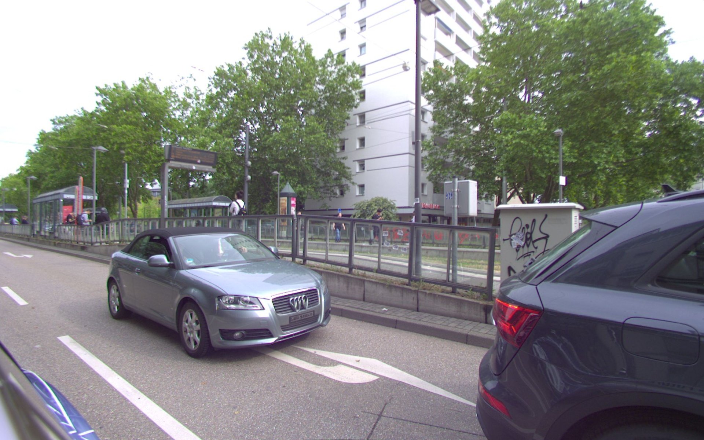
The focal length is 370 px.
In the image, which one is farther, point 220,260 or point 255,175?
point 255,175

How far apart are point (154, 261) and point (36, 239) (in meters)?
26.5

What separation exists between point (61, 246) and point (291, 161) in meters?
23.5

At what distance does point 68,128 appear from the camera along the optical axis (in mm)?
50694

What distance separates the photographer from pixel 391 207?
3426cm

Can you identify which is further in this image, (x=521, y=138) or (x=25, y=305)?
(x=521, y=138)

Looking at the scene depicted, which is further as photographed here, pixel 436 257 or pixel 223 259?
pixel 436 257

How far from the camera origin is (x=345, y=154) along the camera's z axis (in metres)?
45.2

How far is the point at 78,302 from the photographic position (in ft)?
22.9

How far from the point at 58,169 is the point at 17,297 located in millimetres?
63937

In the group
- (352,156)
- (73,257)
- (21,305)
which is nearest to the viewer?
(21,305)

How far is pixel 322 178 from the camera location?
39.8 metres

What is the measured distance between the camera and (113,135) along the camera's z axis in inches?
1472

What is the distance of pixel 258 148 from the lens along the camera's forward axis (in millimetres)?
38248

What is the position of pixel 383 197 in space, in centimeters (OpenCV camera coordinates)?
(418, -233, 4133)

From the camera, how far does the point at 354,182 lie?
44246 mm

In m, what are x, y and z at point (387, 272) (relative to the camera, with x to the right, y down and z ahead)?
(0.64, 0.82, 5.75)

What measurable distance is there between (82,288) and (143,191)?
63.0 meters

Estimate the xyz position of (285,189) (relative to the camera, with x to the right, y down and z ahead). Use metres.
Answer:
(-5.47, -2.60, 33.06)

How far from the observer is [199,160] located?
483 inches

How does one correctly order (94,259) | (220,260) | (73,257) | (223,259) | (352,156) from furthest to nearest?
(352,156) → (73,257) → (94,259) → (220,260) → (223,259)

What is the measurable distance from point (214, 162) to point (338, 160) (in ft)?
100

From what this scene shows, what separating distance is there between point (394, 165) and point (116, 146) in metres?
32.9
